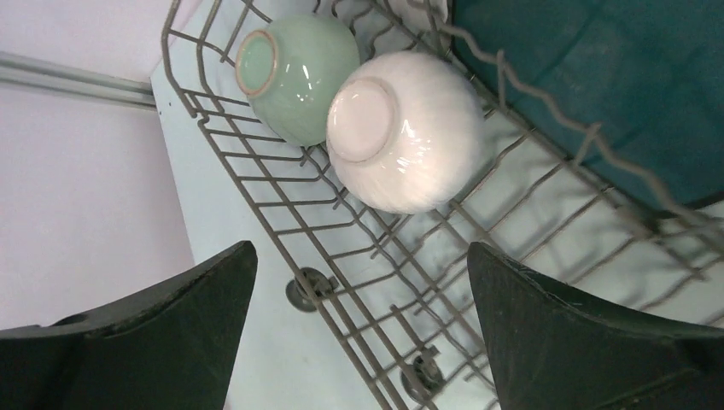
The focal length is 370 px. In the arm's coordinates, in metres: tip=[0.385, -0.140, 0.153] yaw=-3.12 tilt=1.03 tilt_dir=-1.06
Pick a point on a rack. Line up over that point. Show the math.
Rack: at (376, 262)
Where the gripper would land: (481, 226)
Offset right in the picture: about -0.094 m
Offset up in the picture: about -0.036 m
Picture right, in the arm's axes = (cos(yaw), sin(yaw)) = (cos(-3.12), sin(-3.12)) = (-1.000, -0.022)
Picture up, in the arm's axes = (-sin(yaw), cos(yaw)) = (0.022, -1.000)
Move = offset right * picture right + offset up * picture up = -0.094 * (-1.000, -0.022) + (-0.036) * (0.022, -1.000) = (0.093, 0.038) m
New position = tip + move = (0.385, -0.140) + (0.093, 0.038) = (0.478, -0.102) m
Length of the move = sqrt(0.093^2 + 0.038^2) = 0.100 m
Lined up before moving (within 0.02 m)? 0.100 >= 0.02, so no
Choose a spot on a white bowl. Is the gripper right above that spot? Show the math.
White bowl: at (405, 117)
Where the gripper would land: (481, 226)
Offset right in the picture: about -0.024 m
Offset up in the picture: about 0.070 m
Picture right, in the arm's axes = (cos(yaw), sin(yaw)) = (cos(-3.12), sin(-3.12)) = (-1.000, -0.022)
Picture up, in the arm's axes = (-sin(yaw), cos(yaw)) = (0.022, -1.000)
Move = offset right * picture right + offset up * picture up = -0.024 * (-1.000, -0.022) + 0.070 * (0.022, -1.000) = (0.026, -0.069) m
New position = tip + move = (0.385, -0.140) + (0.026, -0.069) = (0.411, -0.209) m
Length of the move = sqrt(0.026^2 + (-0.069)^2) = 0.074 m
Lined up (within 0.02 m)? 0.074 >= 0.02, so no
